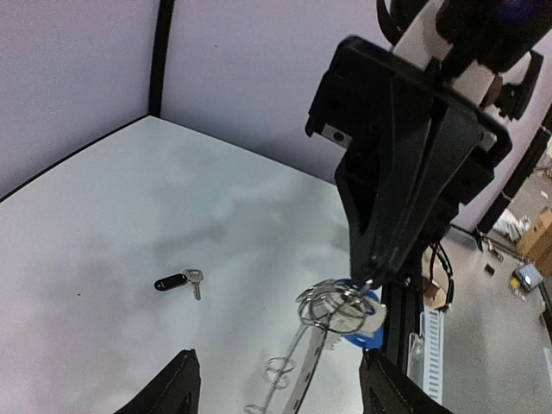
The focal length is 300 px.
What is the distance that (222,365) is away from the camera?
0.323 metres

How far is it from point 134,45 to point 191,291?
626 mm

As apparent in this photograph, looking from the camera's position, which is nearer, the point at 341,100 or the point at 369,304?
the point at 369,304

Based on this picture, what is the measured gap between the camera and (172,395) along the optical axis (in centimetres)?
6.9

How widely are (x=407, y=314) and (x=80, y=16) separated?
0.843m

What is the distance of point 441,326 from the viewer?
43.0 cm

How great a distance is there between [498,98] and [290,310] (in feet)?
1.510

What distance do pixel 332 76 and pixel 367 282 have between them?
0.301 feet

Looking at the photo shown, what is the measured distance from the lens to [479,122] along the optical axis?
0.117 meters

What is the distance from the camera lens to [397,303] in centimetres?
45.6

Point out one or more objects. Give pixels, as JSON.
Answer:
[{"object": "blue key", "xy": [373, 331]}, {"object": "keyring", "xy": [304, 383]}]

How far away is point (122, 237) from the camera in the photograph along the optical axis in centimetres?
43.4

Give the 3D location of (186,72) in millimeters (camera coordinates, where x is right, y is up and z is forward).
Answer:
(-230, 374, 734)

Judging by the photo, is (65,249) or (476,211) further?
(476,211)

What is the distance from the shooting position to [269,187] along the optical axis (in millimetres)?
636

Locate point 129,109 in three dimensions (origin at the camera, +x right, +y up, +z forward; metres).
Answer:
(-0.393, 0.277, 0.733)

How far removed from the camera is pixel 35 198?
0.439 meters

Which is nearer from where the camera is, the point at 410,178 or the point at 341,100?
the point at 410,178
